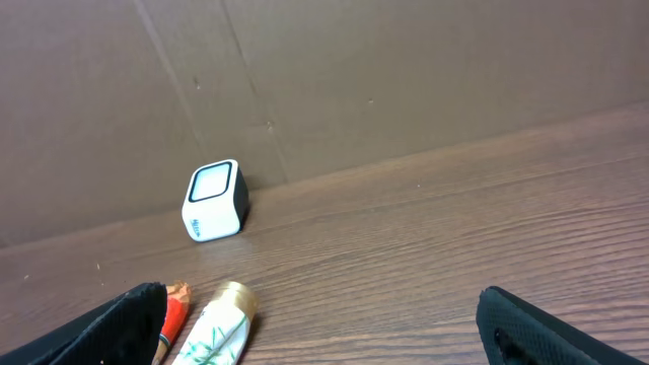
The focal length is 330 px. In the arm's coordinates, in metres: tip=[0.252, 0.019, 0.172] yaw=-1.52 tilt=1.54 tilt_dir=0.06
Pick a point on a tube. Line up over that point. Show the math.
Tube: at (219, 330)
Going straight down, the gripper lands: below the picture
Error right in the picture ≈ -0.137 m
Error up in the picture ≈ 0.133 m
Picture right, in the arm's axes = (cos(yaw), sin(yaw)) = (cos(-1.52), sin(-1.52)) = (0.051, -0.999)
Picture up, in the arm's axes = (-sin(yaw), cos(yaw)) = (0.999, 0.051)
Move = error right × picture right + error up × picture up = -0.137 × (0.051, -0.999) + 0.133 × (0.999, 0.051) = (0.126, 0.144) m
Target = tip + move = (0.252, 0.019) + (0.126, 0.144) = (0.378, 0.163) m
Length of the move = √(0.126² + 0.144²) = 0.191 m
Lined up before the move (within 0.02 m)? 0.191 ≥ 0.02, so no
